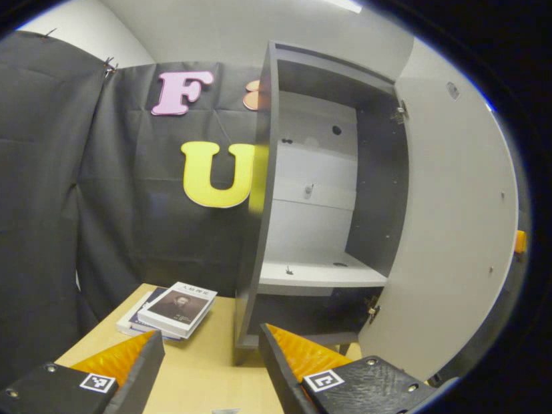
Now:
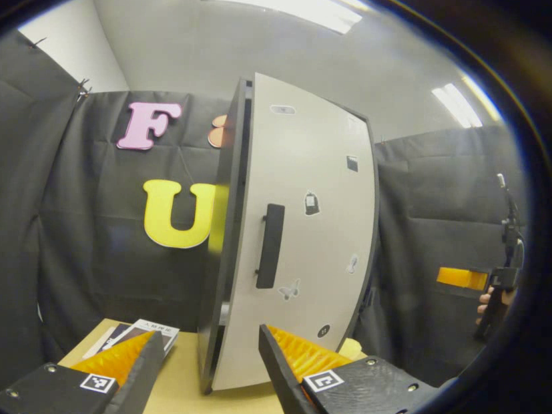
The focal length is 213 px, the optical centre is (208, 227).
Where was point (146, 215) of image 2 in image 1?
[185, 176]
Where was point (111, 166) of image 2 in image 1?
[147, 132]
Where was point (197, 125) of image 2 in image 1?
[231, 90]
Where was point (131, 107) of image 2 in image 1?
[162, 77]
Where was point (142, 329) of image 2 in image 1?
[178, 292]
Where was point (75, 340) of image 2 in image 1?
[110, 309]
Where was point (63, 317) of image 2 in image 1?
[101, 283]
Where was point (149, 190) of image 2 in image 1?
[188, 152]
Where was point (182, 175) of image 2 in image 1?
[220, 136]
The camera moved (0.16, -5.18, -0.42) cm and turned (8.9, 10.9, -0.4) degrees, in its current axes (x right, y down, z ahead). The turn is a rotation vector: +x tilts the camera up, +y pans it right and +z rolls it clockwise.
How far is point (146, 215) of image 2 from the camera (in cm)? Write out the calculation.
In image 1: (185, 176)
Lens distortion: too large to triangulate
Depth ~ 91.8 cm
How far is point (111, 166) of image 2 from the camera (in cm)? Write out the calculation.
In image 1: (147, 132)
Lens distortion: too large to triangulate
Depth ~ 93.5 cm
